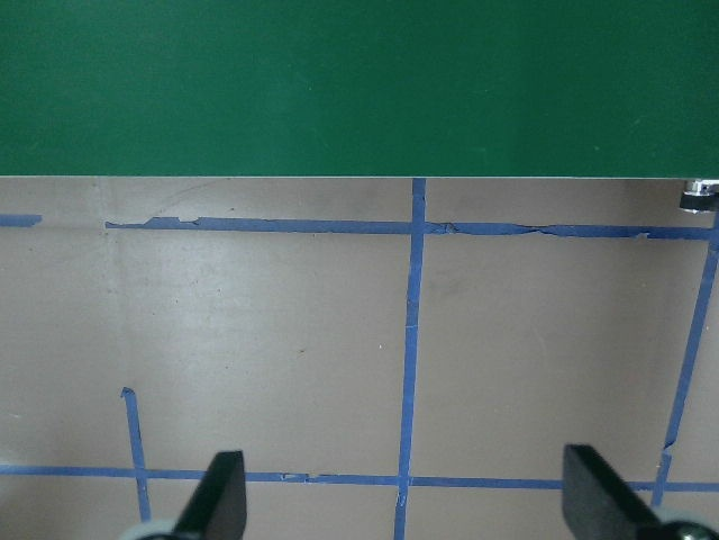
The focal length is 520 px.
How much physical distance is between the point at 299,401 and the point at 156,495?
0.568ft

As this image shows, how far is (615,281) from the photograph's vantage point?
0.424 metres

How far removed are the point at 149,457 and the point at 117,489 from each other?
0.051 meters

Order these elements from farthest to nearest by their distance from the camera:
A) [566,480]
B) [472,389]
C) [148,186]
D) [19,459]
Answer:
[19,459] → [472,389] → [148,186] → [566,480]

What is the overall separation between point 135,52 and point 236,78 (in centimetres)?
6.2

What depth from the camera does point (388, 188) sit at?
406 mm

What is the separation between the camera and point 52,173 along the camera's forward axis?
1.091 feet

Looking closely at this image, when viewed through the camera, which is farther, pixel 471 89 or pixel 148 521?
pixel 148 521

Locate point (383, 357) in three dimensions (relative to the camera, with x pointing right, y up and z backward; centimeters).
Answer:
(1.9, -7.4, -44.7)

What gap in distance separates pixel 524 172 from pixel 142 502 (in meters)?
0.452

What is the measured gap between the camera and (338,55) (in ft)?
1.028

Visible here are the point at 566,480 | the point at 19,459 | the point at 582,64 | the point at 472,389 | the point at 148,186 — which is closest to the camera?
the point at 566,480

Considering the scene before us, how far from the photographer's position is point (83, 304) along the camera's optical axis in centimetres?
43.8

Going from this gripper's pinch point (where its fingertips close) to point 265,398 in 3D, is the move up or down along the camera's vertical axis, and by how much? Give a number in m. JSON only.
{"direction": "down", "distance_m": 0.056}

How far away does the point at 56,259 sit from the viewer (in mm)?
427

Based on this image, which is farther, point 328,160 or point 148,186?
point 148,186

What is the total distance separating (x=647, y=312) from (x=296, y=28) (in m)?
0.349

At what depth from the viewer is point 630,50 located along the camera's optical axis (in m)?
0.310

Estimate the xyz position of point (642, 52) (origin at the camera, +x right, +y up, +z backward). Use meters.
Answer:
(0.167, 0.130, -0.310)

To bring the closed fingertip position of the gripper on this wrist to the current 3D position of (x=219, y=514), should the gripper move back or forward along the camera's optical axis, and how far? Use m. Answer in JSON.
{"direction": "back", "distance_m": 0.040}

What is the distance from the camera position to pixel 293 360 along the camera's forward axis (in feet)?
1.475

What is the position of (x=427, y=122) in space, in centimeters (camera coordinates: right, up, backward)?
(4.0, 9.1, -32.1)

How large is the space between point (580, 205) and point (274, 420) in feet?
1.032

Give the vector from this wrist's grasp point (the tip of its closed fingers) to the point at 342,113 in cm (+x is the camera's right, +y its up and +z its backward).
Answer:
(-2.4, 15.4, -16.1)

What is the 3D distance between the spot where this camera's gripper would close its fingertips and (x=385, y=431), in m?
0.320

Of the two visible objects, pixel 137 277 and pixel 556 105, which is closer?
pixel 556 105

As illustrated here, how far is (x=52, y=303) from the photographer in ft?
1.438
